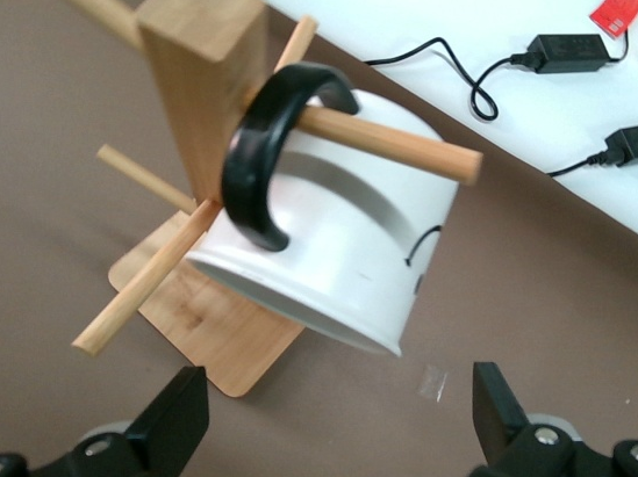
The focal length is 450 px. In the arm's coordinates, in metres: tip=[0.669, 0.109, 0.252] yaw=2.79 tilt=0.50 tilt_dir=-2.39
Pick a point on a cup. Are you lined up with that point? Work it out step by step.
Cup: pixel (345, 258)
Spot straight below the gripper: (293, 373)
Gap right in the picture ≈ -0.004 m
Gap up in the picture ≈ 0.037 m
Picture right, in the arm's axes = (cos(yaw), sin(yaw)) = (cos(2.79), sin(2.79)) = (-0.939, 0.344)
Picture up, in the arm's axes = (-sin(yaw), cos(yaw)) = (-0.344, -0.939)
Move = gap right * picture right + gap up * picture up = -0.004 * (-0.939, 0.344) + 0.037 * (-0.344, -0.939) = (-0.009, -0.036) m
Goal = tip + move = (0.669, 0.109) + (-0.009, -0.036) = (0.660, 0.073) m
Length of the move = sqrt((-0.009)^2 + (-0.036)^2) = 0.037 m
Lined up (within 0.02 m)? 0.037 >= 0.02, so no
